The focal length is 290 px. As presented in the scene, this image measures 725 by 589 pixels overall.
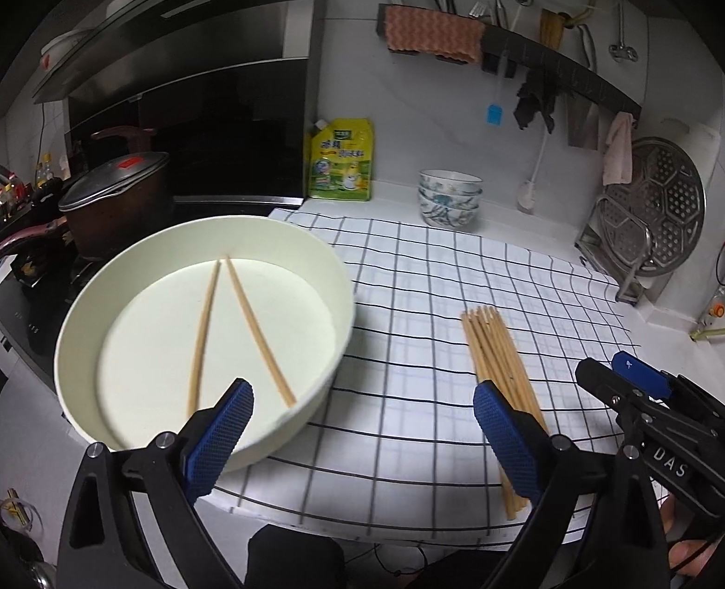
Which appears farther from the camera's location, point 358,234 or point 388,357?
point 358,234

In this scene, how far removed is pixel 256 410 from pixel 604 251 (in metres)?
0.793

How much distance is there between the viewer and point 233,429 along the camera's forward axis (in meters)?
0.087

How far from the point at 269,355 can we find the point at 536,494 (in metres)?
0.219

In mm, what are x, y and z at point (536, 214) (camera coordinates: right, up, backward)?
(406, 191, -559)

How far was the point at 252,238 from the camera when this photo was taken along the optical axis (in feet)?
1.048

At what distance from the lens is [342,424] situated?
0.708 ft

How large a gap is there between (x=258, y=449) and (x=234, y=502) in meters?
0.068

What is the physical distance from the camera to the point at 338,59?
0.417 metres

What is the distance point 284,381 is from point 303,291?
0.370 feet

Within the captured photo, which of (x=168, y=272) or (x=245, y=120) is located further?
(x=245, y=120)

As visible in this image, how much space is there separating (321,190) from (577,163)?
0.586 m

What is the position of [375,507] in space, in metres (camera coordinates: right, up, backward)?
(0.009, -0.151, -0.160)

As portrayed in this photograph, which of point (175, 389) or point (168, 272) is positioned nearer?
point (175, 389)

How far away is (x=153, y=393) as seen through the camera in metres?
0.185

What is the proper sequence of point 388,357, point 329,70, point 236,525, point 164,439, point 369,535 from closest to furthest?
point 164,439
point 369,535
point 388,357
point 329,70
point 236,525

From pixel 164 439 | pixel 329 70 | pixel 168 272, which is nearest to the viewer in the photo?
pixel 164 439

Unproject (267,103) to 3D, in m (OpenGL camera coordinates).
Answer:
(-0.174, 0.353, -0.417)

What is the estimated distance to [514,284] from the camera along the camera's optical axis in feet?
1.300

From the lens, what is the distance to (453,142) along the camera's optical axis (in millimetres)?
500

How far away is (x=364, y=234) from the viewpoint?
44.2cm

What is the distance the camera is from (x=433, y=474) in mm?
186

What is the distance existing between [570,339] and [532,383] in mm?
125
